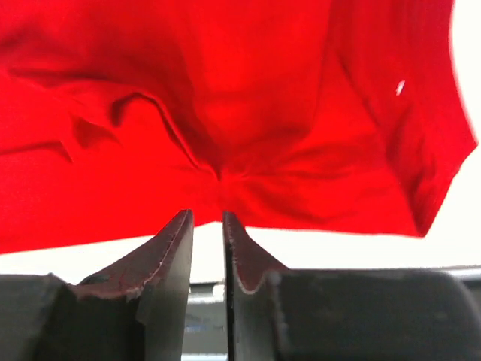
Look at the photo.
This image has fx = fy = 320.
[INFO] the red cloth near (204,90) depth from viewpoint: 20 cm
